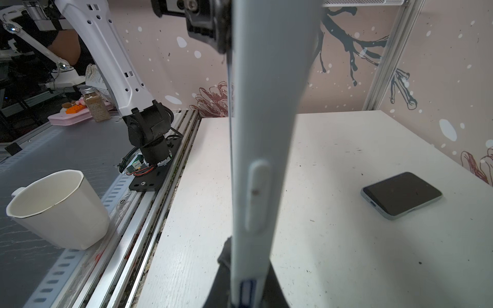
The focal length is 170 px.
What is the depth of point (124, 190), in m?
0.402
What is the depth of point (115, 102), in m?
0.353
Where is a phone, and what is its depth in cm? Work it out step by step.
Location: (401, 194)
Opposite edges: (394, 175), (408, 212)
Size in pixels = √((408 - 394)² + (212 - 175)²) = 40 px
True size ≈ 8.6 cm
Depth = focal length · true size / size in pixels = 170 · 8.6 / 40 = 36.5 cm
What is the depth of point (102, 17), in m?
0.304
